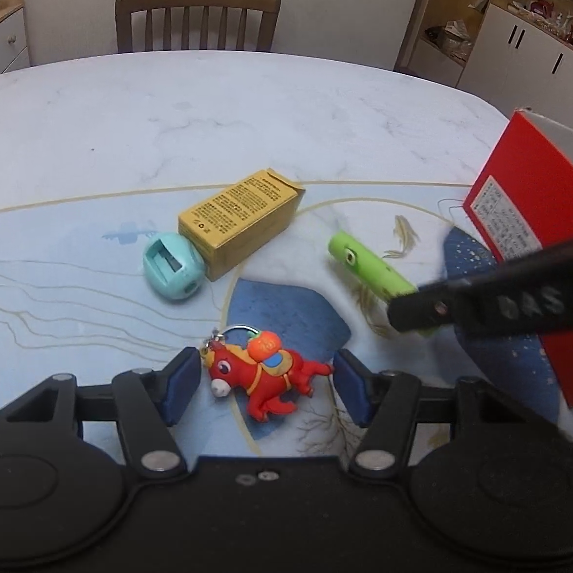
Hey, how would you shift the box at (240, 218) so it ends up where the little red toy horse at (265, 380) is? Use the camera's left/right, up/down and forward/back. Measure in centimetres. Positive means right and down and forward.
1.4, 7.4, -5.4
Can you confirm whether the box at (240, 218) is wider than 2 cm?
Yes
